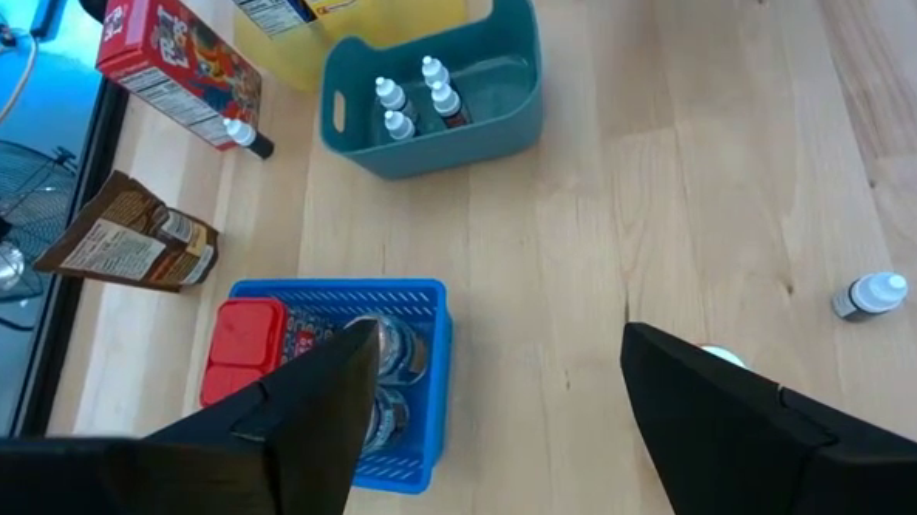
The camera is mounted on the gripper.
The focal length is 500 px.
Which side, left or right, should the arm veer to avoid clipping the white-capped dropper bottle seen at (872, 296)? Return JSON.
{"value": "left"}

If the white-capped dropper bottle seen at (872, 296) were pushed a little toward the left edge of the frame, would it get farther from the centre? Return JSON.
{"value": "no"}

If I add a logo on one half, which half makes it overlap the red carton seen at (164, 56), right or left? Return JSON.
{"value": "left"}

